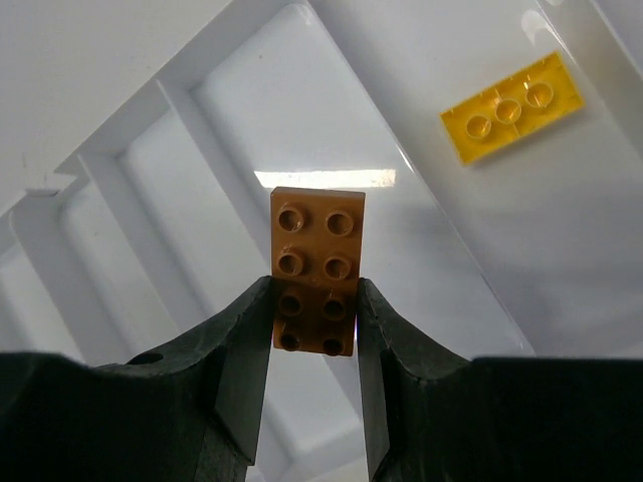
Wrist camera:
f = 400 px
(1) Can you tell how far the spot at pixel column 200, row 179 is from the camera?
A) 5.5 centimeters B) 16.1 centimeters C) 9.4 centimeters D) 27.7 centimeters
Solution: D
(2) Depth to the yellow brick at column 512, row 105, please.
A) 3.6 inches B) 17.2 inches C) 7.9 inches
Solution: C
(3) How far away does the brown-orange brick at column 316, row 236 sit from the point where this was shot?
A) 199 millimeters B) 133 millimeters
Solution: B
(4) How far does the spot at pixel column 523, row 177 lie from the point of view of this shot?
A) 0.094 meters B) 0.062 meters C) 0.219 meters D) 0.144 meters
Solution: C
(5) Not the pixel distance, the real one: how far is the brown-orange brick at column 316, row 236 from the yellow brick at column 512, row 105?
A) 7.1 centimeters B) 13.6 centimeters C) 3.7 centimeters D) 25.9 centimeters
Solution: B
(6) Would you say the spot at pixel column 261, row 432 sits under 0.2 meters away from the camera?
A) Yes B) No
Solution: B
